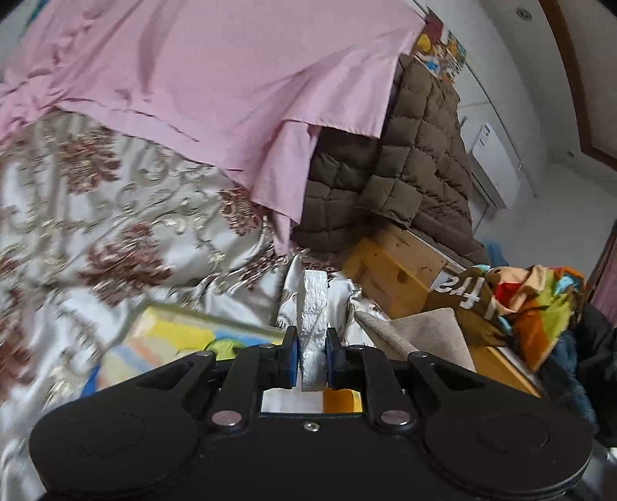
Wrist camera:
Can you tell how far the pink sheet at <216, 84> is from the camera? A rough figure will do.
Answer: Roughly 0.74 metres from the viewpoint.
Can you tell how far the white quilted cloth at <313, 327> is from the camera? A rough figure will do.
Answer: Roughly 0.14 metres from the viewpoint.
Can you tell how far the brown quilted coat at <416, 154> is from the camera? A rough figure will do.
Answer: Roughly 0.62 metres from the viewpoint.
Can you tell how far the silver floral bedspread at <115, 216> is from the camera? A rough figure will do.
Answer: Roughly 0.41 metres from the viewpoint.
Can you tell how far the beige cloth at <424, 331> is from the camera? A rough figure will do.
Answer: Roughly 0.24 metres from the viewpoint.
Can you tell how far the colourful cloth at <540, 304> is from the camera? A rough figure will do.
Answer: Roughly 0.39 metres from the viewpoint.
